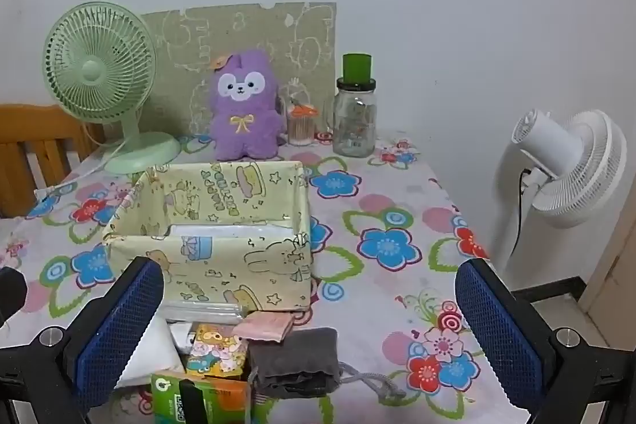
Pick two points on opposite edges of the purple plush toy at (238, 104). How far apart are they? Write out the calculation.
True size ≈ 12.7 cm
Edges: (209, 106), (275, 103)
Size in pixels = √((275 − 209)² + (106 − 103)²) = 66 px
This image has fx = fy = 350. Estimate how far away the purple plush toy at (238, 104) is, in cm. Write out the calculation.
Depth = focal length × true size ÷ size in pixels = 350 × 12.7 ÷ 66 = 67.3 cm
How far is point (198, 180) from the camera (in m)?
0.421
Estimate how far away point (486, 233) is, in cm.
92.2
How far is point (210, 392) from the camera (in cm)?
20.1
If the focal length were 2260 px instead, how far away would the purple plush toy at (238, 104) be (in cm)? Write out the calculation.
Depth = focal length × true size ÷ size in pixels = 2260 × 12.7 ÷ 66 = 434.9 cm
